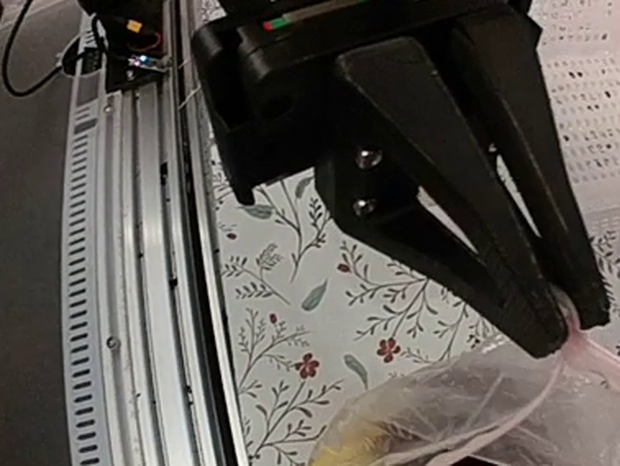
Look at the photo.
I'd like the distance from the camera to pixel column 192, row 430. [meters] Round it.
0.41 meters
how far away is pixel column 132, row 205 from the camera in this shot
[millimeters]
520 millimeters
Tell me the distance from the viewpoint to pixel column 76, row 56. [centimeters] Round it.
66 centimeters
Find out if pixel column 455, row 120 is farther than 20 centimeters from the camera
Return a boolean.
false
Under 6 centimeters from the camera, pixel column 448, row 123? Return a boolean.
false
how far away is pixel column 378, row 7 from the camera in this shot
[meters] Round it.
0.13 meters
